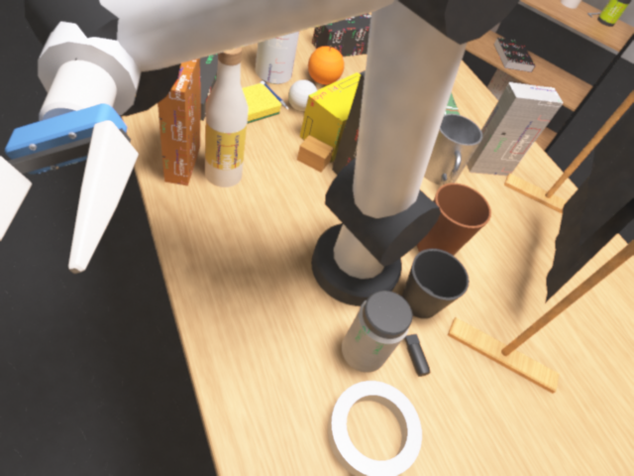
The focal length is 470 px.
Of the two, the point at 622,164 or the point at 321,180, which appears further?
the point at 321,180

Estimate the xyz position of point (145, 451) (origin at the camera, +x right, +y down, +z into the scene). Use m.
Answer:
(-0.425, 0.528, 1.176)

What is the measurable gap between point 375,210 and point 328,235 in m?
0.17

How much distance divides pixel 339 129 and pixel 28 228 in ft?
3.87

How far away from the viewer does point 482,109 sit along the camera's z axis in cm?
104.5

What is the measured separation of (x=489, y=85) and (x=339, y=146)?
5.952 feet

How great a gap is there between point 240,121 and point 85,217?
1.346ft

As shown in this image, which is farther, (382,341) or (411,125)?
(382,341)

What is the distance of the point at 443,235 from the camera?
2.279 feet

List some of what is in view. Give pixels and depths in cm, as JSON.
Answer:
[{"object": "plug", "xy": [417, 355], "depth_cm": 63.4}, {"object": "mug", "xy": [452, 150], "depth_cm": 80.6}, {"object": "box", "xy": [345, 36], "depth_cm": 102.0}]

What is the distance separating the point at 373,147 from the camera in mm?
457

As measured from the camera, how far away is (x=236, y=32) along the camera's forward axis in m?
0.36

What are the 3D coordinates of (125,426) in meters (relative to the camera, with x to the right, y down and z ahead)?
(-0.484, 0.477, 1.200)

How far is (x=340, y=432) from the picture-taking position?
21.55 inches

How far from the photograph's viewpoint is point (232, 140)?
692 millimetres

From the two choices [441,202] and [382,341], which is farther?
[441,202]

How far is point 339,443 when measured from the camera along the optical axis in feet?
1.77

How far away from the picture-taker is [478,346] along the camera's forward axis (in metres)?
0.67
